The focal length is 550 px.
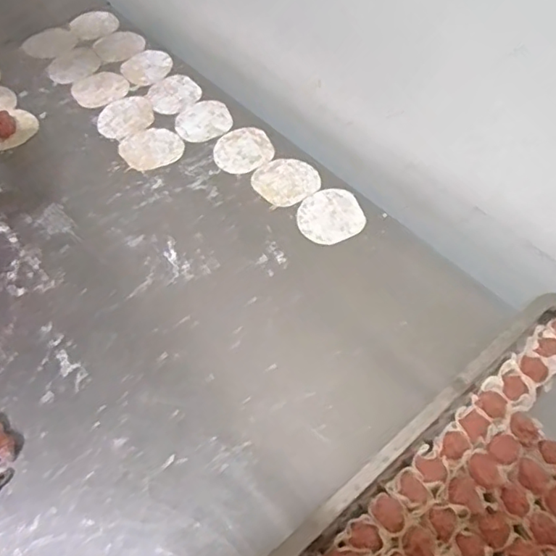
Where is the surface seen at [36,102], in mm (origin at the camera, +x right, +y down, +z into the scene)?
(-374, -272, 815)

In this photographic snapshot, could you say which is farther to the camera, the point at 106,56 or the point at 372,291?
the point at 106,56

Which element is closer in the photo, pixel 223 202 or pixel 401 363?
pixel 401 363

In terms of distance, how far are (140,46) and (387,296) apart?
0.585 meters

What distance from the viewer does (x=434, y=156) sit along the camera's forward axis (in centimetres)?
68.0

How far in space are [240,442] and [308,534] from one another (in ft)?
0.379

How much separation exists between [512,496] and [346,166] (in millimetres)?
422

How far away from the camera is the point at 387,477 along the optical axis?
504mm

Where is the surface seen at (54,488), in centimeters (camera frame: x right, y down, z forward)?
(-21.0, 19.5, 52.9)

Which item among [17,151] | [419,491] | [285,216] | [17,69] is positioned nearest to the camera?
[419,491]

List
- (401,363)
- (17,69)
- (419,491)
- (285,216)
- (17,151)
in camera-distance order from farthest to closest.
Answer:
(17,69)
(17,151)
(285,216)
(401,363)
(419,491)

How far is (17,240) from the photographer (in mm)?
681

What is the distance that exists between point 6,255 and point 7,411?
19.8cm

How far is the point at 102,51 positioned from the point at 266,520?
74.7 centimetres

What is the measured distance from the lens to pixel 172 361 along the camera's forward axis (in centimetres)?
59.5

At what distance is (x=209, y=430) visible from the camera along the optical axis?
0.558 m

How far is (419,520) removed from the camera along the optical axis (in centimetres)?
48.8

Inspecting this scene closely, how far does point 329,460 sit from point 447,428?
0.114m

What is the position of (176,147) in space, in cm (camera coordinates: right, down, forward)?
(-14.3, -18.5, 75.7)

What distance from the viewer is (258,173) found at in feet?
2.404

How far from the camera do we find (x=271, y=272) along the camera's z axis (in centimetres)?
65.0

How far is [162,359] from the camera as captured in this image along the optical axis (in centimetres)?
59.7

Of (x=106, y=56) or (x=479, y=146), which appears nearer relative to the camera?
(x=479, y=146)
